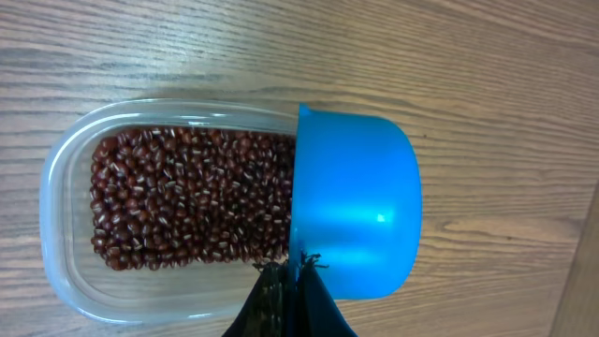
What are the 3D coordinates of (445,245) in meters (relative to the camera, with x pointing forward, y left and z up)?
(0.332, -0.164, -0.086)

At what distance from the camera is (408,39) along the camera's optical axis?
261mm

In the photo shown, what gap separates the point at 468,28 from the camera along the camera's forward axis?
0.916 feet

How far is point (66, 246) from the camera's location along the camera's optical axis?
0.479ft

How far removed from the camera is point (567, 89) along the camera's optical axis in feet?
1.125

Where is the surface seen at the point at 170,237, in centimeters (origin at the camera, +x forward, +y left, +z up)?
(18.5, 7.7, -4.3)

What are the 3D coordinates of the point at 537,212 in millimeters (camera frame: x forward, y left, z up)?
(374, -299, -57)

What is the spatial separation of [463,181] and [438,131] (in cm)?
6.8

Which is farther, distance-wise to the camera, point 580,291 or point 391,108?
point 580,291

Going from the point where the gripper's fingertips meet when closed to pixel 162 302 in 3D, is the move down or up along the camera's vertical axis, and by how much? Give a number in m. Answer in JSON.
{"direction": "down", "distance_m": 0.073}

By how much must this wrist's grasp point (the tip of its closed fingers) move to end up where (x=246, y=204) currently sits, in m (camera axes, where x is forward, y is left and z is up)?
(0.107, 0.033, 0.010)

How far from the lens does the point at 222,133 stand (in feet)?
0.619

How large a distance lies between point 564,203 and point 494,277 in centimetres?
13.6

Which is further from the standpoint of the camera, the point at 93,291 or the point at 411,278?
the point at 411,278

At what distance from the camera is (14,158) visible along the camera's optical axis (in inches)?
7.35

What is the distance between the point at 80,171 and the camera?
15.4cm

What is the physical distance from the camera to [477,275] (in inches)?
14.23

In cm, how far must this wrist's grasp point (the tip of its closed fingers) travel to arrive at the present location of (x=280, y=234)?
12.0

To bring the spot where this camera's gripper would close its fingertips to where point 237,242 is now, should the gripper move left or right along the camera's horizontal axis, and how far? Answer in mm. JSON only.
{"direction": "left", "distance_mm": 40}

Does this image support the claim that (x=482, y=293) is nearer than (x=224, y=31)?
No

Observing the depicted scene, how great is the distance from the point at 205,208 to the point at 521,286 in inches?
17.00

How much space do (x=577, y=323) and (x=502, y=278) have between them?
215 millimetres

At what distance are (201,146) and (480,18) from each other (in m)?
0.279

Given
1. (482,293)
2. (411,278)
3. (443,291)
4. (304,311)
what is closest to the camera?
(304,311)

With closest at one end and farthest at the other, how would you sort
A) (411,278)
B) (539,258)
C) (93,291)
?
(93,291), (411,278), (539,258)

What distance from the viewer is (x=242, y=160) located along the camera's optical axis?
196mm

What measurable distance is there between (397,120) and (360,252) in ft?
0.639
